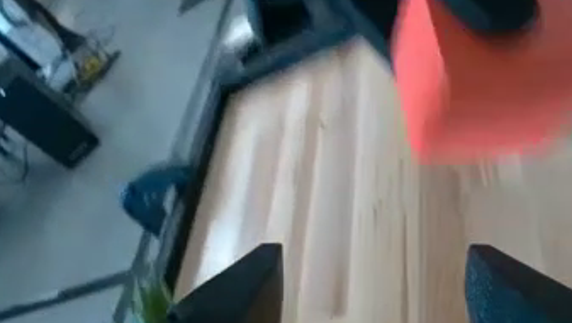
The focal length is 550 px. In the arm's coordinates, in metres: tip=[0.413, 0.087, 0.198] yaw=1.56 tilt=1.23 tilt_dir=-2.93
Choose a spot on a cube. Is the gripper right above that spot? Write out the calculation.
Cube: at (493, 79)
Spot straight below the gripper: below the picture
Offset right in the picture ≈ 0.035 m
Offset up in the picture ≈ 0.018 m
Picture right, in the arm's axes = (cos(yaw), sin(yaw)) = (cos(1.56), sin(1.56)) = (0.011, 1.000)
Picture up, in the arm's axes = (-sin(yaw), cos(yaw)) = (-1.000, 0.011)
Move = offset right × picture right + offset up × picture up = 0.035 × (0.011, 1.000) + 0.018 × (-1.000, 0.011) = (-0.018, 0.035) m
New position = tip + move = (0.413, 0.087) + (-0.018, 0.035) = (0.395, 0.122) m
Length of the move = √((-0.018)² + 0.035²) = 0.039 m
Lined up (within 0.02 m)? 0.039 ≥ 0.02, so no
